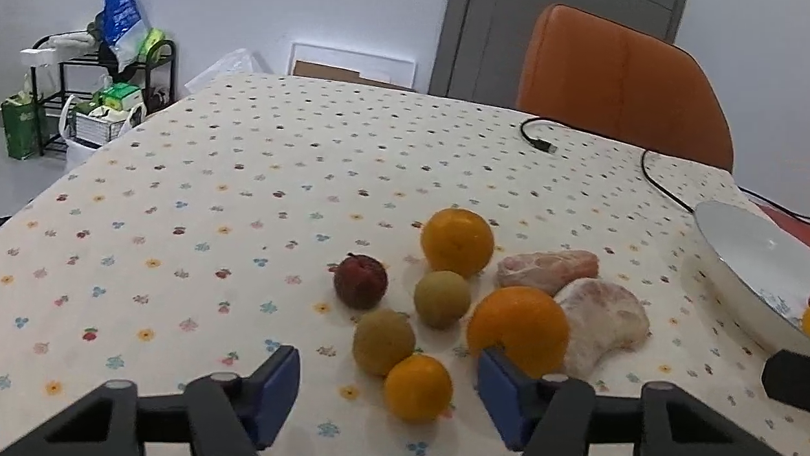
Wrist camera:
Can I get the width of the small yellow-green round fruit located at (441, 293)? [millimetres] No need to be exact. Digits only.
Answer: 26
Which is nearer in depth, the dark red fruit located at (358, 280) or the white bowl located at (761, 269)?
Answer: dark red fruit
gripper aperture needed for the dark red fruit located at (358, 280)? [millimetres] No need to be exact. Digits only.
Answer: 25
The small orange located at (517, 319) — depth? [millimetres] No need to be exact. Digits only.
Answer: 187
